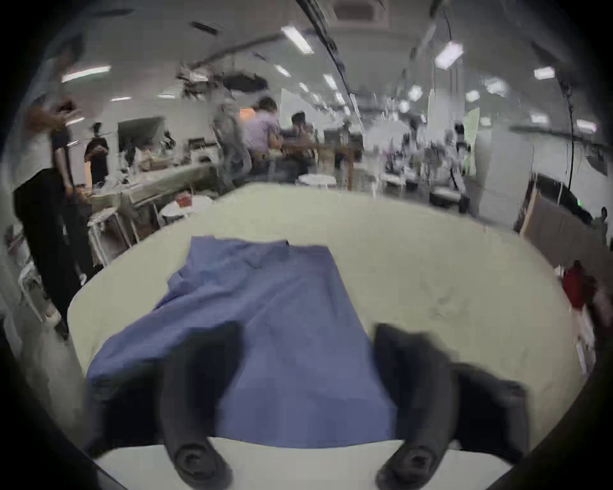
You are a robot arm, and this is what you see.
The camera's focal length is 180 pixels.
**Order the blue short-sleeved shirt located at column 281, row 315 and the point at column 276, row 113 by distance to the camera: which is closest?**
The blue short-sleeved shirt located at column 281, row 315

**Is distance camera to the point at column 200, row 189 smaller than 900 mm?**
Nope

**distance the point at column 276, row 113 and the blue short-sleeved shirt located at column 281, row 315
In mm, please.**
About 1761 mm

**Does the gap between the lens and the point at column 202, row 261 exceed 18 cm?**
Yep

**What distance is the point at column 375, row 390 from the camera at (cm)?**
About 16.9 cm

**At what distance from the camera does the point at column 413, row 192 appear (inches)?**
About 124.3 in

